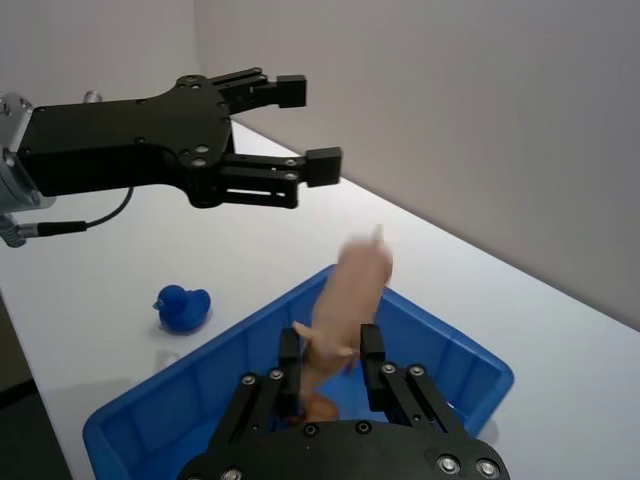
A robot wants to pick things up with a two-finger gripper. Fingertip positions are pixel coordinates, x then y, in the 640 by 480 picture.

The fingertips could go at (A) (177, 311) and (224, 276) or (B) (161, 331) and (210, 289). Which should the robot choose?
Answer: B

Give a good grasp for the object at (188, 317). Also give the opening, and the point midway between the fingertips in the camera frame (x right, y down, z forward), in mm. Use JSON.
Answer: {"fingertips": [[149, 331], [216, 290]], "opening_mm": 78, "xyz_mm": [-132, 69, 392]}

